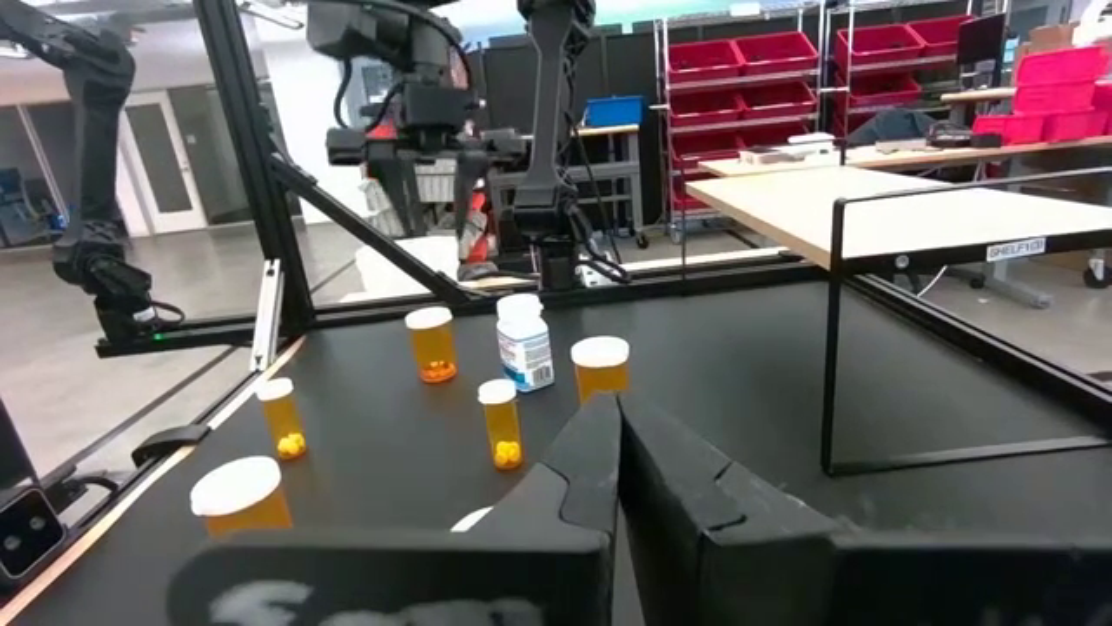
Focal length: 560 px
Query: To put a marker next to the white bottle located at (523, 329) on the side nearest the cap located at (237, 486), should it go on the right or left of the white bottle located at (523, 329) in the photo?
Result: left
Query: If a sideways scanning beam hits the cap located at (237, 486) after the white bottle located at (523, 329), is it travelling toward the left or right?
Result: left
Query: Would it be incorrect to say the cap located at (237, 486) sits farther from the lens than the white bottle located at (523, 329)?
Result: yes
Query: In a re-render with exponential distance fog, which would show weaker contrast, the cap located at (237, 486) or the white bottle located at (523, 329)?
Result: the white bottle
